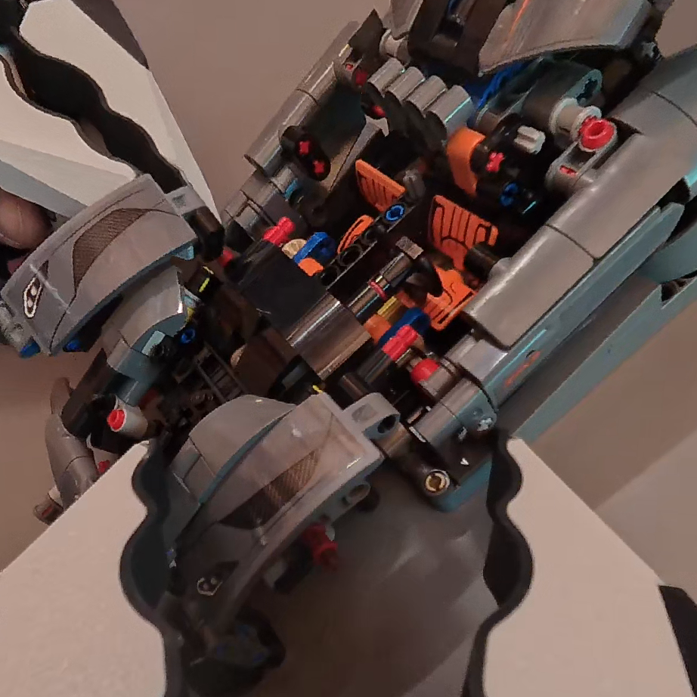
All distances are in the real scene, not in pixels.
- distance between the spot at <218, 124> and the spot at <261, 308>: 176 millimetres
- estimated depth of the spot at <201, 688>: 149 millimetres
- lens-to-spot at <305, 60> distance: 306 millimetres
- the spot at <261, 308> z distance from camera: 163 millimetres
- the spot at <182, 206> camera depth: 189 millimetres
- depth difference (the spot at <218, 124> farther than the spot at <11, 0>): 84 millimetres
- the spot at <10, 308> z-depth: 176 millimetres
